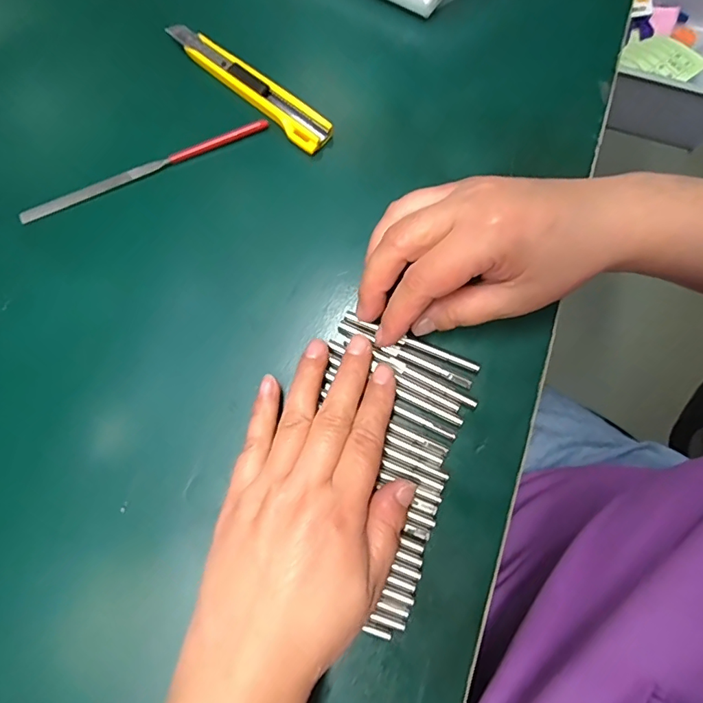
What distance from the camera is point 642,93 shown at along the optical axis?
0.353 meters

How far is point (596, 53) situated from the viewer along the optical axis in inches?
12.59

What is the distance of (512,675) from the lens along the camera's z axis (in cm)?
21.9

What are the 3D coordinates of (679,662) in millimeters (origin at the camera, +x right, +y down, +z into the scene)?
(124, 118, 182)

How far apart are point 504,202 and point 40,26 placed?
1.383 feet

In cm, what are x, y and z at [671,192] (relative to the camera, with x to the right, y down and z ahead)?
(15.5, -7.7, 23.3)

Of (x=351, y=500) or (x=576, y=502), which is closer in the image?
(x=351, y=500)

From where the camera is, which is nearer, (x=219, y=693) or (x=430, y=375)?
(x=219, y=693)

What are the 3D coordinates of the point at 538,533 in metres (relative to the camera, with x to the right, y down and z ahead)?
(0.136, 0.132, 0.350)

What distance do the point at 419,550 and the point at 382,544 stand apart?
30mm

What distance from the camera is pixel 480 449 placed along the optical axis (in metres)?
0.255

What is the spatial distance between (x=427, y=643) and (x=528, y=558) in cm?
13.6

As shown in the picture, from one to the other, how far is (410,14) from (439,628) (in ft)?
1.222

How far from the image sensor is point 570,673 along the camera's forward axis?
0.199 meters

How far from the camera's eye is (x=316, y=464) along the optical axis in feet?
0.722

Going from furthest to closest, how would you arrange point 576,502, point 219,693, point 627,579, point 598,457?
point 598,457 → point 576,502 → point 627,579 → point 219,693

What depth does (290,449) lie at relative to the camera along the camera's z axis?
0.230 metres

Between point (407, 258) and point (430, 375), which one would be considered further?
point (430, 375)

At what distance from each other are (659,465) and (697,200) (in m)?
0.270

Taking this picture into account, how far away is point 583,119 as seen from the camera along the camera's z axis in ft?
1.021

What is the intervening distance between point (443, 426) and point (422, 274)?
0.271 ft

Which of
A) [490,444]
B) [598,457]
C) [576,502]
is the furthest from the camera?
[598,457]

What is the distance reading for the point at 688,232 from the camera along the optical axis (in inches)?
9.07
